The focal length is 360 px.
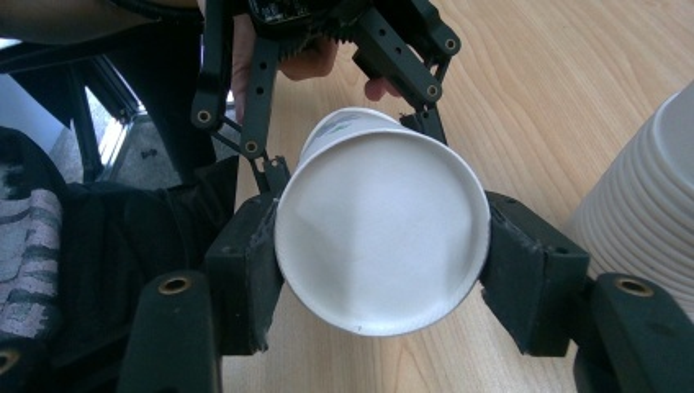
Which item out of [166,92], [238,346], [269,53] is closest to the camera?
[238,346]

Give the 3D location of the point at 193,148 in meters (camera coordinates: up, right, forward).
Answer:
(0.070, -0.215, 0.503)

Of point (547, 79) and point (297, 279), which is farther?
point (547, 79)

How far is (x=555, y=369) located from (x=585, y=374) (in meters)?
0.131

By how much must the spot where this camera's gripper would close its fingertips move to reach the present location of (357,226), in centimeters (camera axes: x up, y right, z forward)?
(0.1, -0.6, -2.7)

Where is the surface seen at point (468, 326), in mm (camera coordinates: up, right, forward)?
(-69, 66, 189)

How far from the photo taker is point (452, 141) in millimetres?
265

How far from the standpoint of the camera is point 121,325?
0.248m

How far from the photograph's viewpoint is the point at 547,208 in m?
0.224

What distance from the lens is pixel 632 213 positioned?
5.50 inches

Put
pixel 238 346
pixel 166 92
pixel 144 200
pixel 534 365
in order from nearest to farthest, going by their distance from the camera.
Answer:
pixel 238 346, pixel 534 365, pixel 144 200, pixel 166 92

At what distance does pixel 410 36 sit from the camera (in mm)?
173

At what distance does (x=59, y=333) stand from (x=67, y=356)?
0.016 meters

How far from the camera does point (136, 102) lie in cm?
139.1

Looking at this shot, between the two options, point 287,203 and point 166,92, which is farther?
point 166,92

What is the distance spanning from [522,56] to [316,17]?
0.245 m

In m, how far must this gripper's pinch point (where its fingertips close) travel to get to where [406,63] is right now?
0.084

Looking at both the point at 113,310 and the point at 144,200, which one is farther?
the point at 144,200

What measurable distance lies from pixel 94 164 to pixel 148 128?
0.797ft

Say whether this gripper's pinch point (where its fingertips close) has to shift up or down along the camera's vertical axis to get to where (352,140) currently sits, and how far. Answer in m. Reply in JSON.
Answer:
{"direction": "up", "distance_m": 0.021}

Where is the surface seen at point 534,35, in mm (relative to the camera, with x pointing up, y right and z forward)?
(151, 176, 329)

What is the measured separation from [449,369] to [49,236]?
274mm

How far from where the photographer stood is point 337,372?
0.184 m

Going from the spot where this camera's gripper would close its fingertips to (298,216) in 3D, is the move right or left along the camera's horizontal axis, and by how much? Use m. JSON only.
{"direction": "left", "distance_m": 0.020}

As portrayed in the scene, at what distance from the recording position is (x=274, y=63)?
15.4 cm

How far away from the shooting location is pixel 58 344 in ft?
0.735

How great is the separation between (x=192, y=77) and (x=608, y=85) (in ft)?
1.376
